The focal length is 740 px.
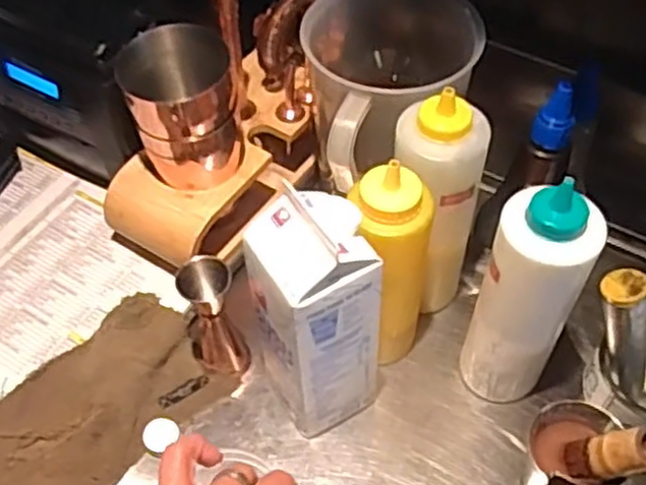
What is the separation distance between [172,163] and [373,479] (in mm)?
322

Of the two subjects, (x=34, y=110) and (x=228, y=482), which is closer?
(x=228, y=482)

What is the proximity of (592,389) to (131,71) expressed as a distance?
1.452 ft

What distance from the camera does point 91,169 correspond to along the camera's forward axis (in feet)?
2.582

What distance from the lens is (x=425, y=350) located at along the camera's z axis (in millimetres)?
671

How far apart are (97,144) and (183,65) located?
0.133 metres

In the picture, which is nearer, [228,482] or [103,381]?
[228,482]

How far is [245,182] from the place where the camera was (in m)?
0.669

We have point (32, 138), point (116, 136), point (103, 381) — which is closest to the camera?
point (103, 381)

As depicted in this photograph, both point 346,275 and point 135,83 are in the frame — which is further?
point 135,83

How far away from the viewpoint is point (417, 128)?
55.7 centimetres

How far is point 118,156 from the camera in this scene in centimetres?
69.4

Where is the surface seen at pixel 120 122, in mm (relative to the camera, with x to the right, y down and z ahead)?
(-181, -106, 671)

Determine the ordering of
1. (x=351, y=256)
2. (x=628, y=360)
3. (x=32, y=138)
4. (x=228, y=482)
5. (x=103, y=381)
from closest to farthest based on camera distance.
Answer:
(x=228, y=482), (x=351, y=256), (x=628, y=360), (x=103, y=381), (x=32, y=138)

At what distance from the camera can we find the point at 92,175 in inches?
31.06

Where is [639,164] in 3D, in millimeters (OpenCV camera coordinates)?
(323, -79, 768)

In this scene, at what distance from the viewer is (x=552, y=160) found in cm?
63.9

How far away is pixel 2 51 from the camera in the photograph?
2.332ft

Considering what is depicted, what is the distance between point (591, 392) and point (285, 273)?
10.29 inches

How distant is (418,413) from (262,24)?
376 mm

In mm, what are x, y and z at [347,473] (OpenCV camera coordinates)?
(20, 193, 605)

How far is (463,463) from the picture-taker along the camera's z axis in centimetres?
60.7

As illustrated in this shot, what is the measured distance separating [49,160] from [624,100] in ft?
1.957
